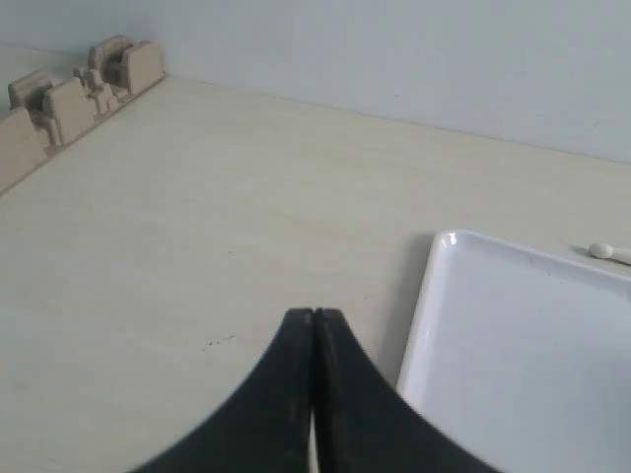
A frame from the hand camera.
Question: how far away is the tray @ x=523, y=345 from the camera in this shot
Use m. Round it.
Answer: About 0.36 metres from the camera.

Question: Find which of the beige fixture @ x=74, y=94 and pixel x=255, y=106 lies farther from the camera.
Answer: Pixel x=255, y=106, it's more distant.

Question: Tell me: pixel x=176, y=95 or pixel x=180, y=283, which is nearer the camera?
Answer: I'd say pixel x=180, y=283.

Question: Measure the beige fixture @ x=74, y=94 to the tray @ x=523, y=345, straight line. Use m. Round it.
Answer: My estimate is 0.51 metres.

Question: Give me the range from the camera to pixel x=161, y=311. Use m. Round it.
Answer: I'd say 0.36 metres.

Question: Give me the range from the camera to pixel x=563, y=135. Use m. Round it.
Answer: Estimated at 0.64 metres.

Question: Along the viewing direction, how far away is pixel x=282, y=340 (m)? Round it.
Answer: About 0.10 metres from the camera.

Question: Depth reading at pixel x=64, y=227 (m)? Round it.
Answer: That's 0.42 metres.

